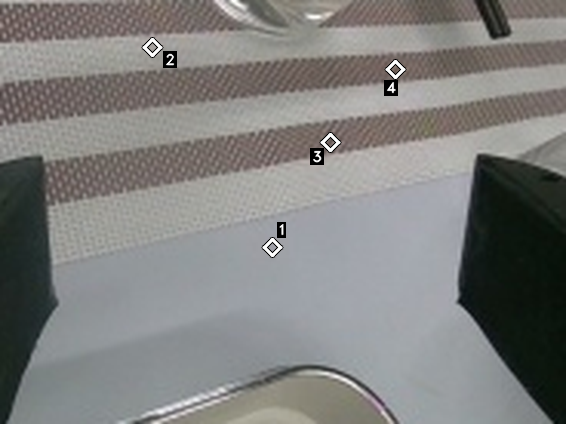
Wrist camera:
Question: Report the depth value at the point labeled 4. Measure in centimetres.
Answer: 24.7 centimetres

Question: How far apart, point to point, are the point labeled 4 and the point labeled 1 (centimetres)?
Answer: 9.2 centimetres

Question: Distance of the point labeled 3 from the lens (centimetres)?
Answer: 21.9 centimetres

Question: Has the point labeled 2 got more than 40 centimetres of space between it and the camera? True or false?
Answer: false

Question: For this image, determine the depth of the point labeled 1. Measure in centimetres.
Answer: 19.5 centimetres

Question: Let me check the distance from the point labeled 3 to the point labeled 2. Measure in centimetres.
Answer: 6.6 centimetres

